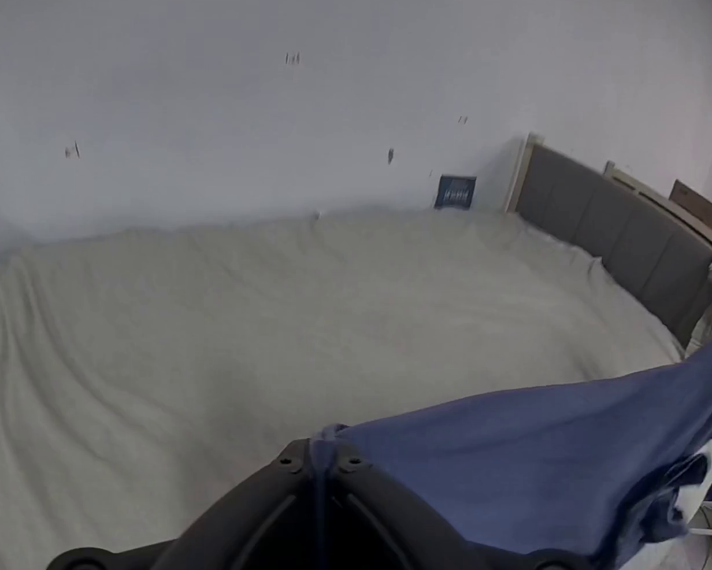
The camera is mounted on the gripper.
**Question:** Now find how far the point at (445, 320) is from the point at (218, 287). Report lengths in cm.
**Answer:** 46.4

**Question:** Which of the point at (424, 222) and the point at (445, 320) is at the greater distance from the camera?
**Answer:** point at (424, 222)

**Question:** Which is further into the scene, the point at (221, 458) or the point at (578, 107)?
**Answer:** point at (578, 107)

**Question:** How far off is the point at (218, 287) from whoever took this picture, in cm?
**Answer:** 63.3

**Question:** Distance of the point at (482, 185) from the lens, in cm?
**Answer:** 125.9

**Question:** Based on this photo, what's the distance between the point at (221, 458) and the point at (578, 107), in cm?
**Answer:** 180.5

